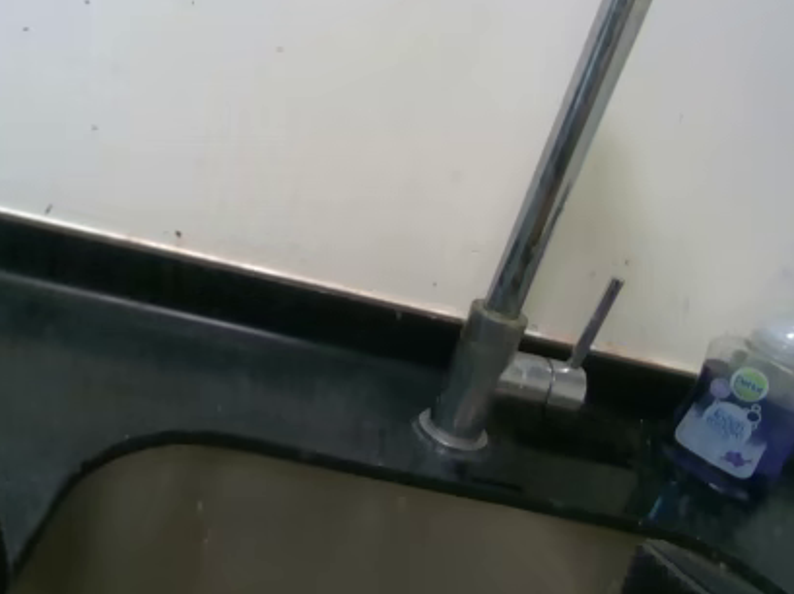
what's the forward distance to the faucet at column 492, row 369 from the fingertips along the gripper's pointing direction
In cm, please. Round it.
27 cm along the approach axis.
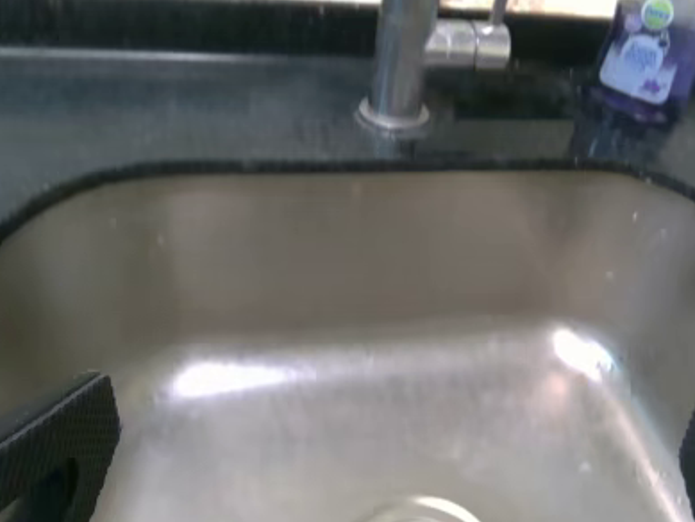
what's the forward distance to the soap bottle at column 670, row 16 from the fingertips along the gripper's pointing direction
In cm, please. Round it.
39 cm along the approach axis.
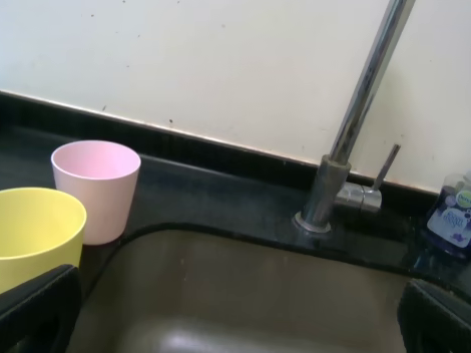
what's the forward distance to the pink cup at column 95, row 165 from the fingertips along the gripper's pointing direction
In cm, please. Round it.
21 cm along the approach axis.
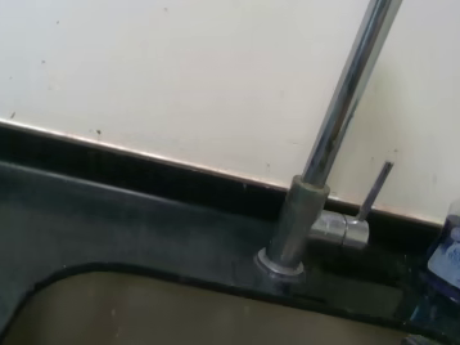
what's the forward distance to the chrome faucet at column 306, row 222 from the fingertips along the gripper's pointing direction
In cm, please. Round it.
27 cm along the approach axis.
